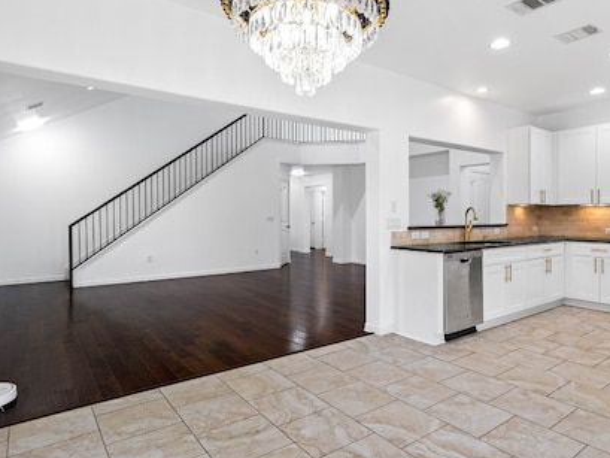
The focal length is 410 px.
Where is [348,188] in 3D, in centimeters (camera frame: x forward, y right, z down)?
(1044, 117, -104)

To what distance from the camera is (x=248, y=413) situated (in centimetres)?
281

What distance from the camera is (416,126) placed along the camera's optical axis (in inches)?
185

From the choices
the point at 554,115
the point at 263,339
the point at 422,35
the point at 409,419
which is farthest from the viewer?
the point at 554,115

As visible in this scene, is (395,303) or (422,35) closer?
(422,35)

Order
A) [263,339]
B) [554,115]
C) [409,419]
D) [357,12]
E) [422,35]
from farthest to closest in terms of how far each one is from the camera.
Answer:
[554,115], [263,339], [422,35], [409,419], [357,12]

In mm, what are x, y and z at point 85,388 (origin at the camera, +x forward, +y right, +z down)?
(3361, -1617, 1197)

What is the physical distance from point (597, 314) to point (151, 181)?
8577 millimetres

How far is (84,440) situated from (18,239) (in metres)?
6.94

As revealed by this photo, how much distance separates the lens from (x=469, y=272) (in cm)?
416

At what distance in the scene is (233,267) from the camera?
927 cm

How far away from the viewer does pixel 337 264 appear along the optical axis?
401 inches

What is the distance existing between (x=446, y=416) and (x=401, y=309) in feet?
6.00

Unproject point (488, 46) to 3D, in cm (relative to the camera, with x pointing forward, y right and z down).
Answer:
(367, 175, -172)

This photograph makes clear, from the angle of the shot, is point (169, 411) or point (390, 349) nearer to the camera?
point (169, 411)

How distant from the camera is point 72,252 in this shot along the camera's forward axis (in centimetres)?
822

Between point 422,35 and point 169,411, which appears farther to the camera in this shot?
point 422,35

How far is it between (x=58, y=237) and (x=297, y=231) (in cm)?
686

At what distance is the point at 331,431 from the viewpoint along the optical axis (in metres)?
2.52

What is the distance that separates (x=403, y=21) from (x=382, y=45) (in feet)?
1.67

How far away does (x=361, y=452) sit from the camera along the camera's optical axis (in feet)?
7.48

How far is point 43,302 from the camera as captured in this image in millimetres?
6519

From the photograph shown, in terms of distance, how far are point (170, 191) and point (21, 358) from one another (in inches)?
229
